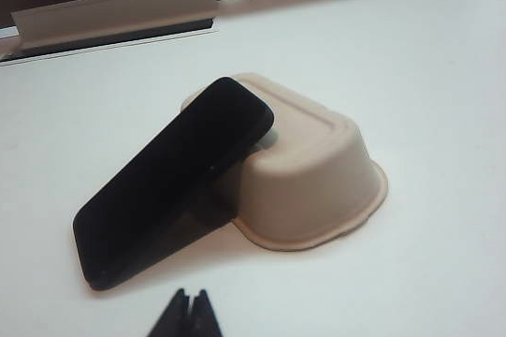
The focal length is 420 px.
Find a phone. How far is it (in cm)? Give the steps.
Position in the image: (171, 189)
Opposite edges: (83, 273), (261, 101)
Apparent size = sqrt((261 - 83)**2 + (273 - 101)**2) = 248 px
Real size ~ 16.4 cm
Distance from the camera = focal length * real size / apparent size = 420 * 16.4 / 248 = 27.8 cm
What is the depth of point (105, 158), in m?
0.407
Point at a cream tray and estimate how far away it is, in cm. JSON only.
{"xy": [311, 180], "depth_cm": 26.3}
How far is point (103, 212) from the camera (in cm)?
30.9
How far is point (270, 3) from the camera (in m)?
0.689
